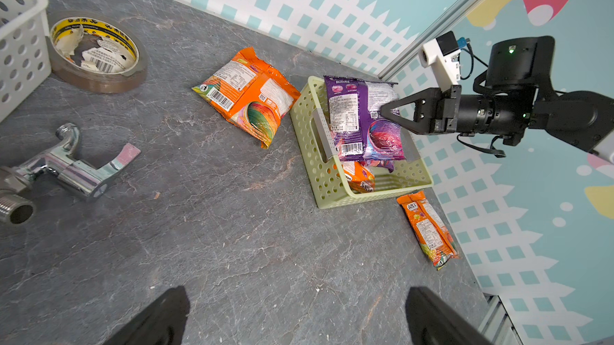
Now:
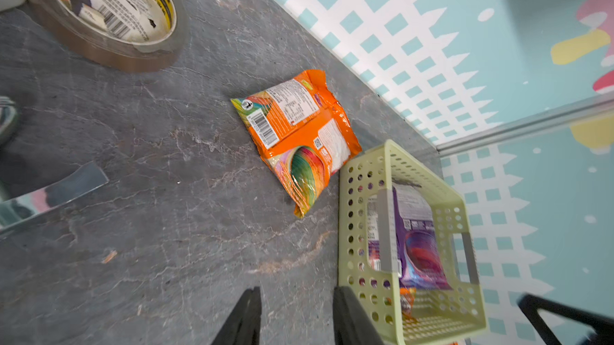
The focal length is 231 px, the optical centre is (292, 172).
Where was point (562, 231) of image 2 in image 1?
hidden
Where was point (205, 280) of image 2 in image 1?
[217, 199]
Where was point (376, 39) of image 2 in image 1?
[288, 7]
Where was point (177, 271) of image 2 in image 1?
[198, 196]
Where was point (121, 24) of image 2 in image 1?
[106, 64]
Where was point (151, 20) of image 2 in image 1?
[122, 55]
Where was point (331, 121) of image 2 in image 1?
[269, 80]
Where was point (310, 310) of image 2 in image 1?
[295, 205]
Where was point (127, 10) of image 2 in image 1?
[106, 54]
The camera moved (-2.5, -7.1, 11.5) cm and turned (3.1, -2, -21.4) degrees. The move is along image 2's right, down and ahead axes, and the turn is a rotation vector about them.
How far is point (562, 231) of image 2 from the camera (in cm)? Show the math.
Same point in image 1: hidden, so can't triangulate
Depth ≈ 52.3 cm
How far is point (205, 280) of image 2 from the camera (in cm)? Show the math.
Same point in image 1: (217, 199)
Lens distortion: small
With the camera's turn undone = (217, 199) rotated by (-3.1, 2, 21.4) degrees = (218, 183)
Shift in y = 183 - 280 = -97 px
Pixels from centre = 183 - 172 = 11 px
Depth = (focal length × move down - pixels from centre × move ahead) / shift = (231 × (-7.1) - 11 × 11.5) / (-97) = (-1640.1 - 126.5) / (-97) = -1766.6 / (-97) = 18.2 cm
